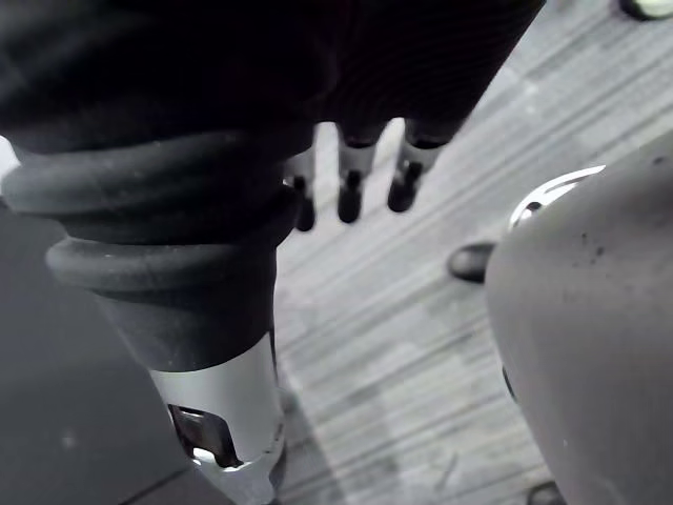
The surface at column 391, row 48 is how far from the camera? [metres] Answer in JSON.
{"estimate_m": 0.079}
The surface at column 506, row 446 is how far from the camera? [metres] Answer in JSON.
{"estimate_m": 0.444}
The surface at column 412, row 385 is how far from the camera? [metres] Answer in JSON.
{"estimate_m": 0.491}
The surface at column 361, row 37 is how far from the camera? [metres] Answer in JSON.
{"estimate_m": 0.071}
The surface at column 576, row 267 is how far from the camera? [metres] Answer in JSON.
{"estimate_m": 0.123}
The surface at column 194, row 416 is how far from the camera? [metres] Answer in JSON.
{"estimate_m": 0.086}
